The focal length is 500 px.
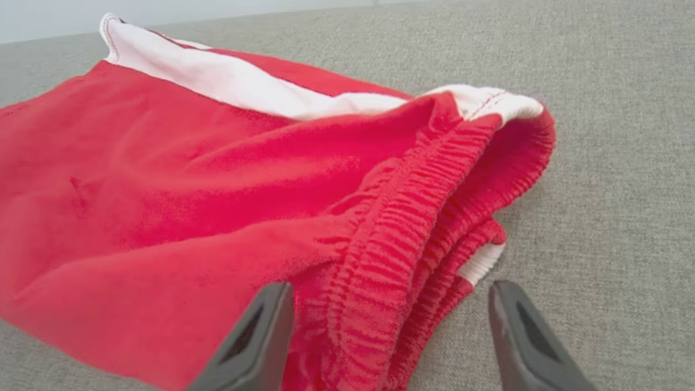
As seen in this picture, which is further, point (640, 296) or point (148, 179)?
point (148, 179)

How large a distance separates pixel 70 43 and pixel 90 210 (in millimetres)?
250

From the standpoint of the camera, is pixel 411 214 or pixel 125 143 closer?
pixel 411 214

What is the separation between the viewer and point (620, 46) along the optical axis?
22.6 cm

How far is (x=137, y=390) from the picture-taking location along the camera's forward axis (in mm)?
165

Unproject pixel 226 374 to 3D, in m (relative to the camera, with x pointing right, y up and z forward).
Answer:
(-0.019, -0.029, 0.079)

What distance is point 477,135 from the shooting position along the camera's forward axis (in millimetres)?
139

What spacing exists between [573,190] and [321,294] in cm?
10.3

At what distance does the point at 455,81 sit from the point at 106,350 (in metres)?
0.180

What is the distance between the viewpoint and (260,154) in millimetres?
195

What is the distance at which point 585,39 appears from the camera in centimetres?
23.7

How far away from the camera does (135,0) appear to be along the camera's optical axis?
59.0cm

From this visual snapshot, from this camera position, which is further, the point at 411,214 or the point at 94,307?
the point at 94,307

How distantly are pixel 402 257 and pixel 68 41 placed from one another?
0.404 metres

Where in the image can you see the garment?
[386,285]

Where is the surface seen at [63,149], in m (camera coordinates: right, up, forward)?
(-0.144, 0.023, 0.268)

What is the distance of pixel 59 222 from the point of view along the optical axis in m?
0.218

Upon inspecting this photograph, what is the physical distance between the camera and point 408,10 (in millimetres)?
312
